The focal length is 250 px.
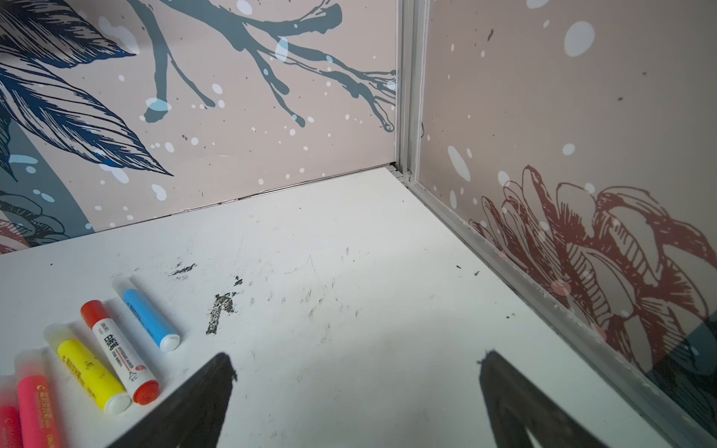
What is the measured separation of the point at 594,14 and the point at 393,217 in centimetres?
25.8

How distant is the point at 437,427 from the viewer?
6.73 inches

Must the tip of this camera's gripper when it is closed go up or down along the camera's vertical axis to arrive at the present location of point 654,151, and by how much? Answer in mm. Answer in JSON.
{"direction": "up", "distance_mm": 97}

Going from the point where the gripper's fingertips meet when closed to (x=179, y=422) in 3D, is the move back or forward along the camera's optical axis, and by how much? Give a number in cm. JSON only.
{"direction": "back", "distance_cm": 2.8}

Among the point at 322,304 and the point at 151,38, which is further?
the point at 151,38

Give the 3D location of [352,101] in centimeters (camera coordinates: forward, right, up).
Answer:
(45.7, -0.9, 20.2)

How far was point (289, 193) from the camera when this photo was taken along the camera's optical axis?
435mm

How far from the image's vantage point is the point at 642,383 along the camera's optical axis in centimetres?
21.9

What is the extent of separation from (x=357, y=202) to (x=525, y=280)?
24.7 centimetres

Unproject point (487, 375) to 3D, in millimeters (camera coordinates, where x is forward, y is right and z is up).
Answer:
(90, 46, -52)

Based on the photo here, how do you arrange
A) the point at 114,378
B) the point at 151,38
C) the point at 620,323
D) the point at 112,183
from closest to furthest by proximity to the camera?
1. the point at 114,378
2. the point at 620,323
3. the point at 151,38
4. the point at 112,183

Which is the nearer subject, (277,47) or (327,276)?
(327,276)

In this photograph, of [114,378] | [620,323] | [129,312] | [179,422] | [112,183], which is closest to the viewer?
[179,422]

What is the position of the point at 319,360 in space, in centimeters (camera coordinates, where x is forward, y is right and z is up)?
(21.1, -3.2, -11.0)

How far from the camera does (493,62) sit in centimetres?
28.7

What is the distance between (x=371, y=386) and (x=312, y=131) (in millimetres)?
394

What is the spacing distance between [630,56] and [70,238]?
28.37 inches

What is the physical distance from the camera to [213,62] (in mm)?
373

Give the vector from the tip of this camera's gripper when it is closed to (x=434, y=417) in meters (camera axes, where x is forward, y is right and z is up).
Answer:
(0.081, 0.055, -0.078)

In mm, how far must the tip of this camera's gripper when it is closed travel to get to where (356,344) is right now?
136

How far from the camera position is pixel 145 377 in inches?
7.68

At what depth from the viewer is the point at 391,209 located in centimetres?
37.8

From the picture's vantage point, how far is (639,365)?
226mm

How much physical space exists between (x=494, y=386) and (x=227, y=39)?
47.2 cm

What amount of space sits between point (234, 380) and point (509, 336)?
0.232m

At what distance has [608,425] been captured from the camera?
0.544 feet

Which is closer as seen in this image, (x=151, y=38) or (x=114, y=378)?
(x=114, y=378)
